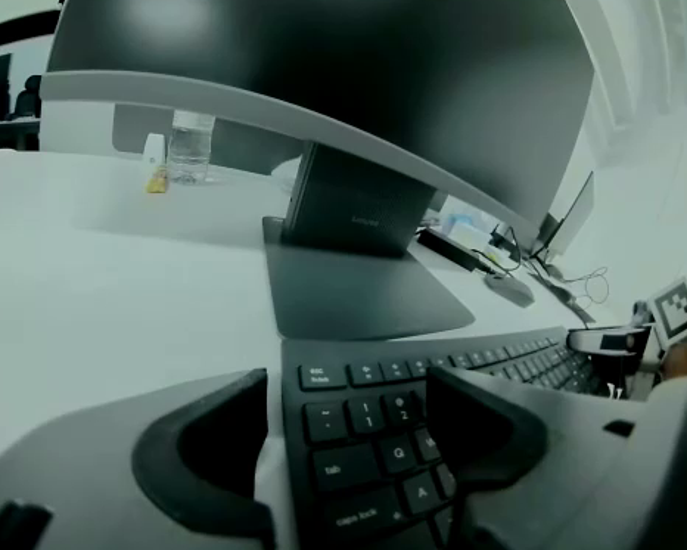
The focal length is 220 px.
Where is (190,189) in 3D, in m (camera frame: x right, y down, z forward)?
(-0.233, -0.126, 0.288)

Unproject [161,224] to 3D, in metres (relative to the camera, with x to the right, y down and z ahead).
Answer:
(-0.189, -0.049, 0.193)

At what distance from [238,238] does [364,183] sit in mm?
145

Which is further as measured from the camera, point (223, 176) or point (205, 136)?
point (223, 176)

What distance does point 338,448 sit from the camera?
79 mm

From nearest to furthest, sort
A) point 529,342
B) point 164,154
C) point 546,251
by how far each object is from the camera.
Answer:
point 529,342 < point 164,154 < point 546,251

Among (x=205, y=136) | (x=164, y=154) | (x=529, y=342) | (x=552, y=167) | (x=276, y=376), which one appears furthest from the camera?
(x=164, y=154)

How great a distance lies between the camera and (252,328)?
0.14 meters

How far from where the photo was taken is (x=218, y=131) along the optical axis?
379 millimetres

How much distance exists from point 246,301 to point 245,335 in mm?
32

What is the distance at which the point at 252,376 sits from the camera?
0.08 metres

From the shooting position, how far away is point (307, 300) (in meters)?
0.17

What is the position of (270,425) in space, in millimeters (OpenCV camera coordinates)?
(-34, 71, 92)

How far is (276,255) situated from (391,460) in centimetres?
17.7

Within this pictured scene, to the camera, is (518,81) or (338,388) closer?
(338,388)

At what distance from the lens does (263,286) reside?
0.17 metres

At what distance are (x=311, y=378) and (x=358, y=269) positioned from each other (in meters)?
0.14

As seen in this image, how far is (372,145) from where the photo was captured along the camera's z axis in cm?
12.9

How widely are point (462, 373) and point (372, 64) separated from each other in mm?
169

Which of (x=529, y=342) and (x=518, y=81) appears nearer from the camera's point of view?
(x=518, y=81)

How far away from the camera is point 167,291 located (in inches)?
5.30

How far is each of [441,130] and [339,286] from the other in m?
0.15

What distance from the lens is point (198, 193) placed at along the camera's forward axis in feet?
0.93
